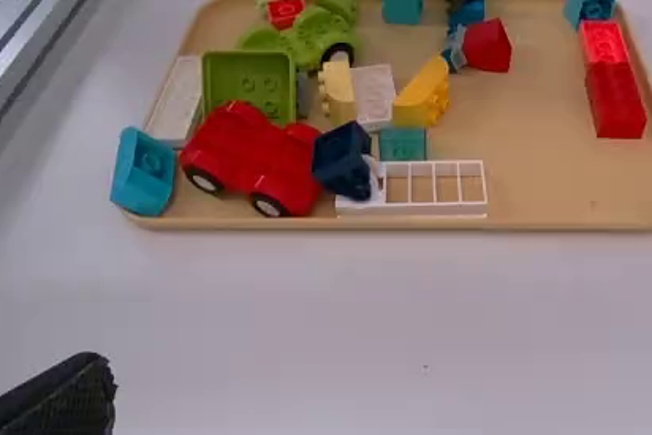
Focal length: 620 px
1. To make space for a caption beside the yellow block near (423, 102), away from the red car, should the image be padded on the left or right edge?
right
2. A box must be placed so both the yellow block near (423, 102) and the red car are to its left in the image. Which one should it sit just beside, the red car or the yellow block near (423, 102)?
the yellow block
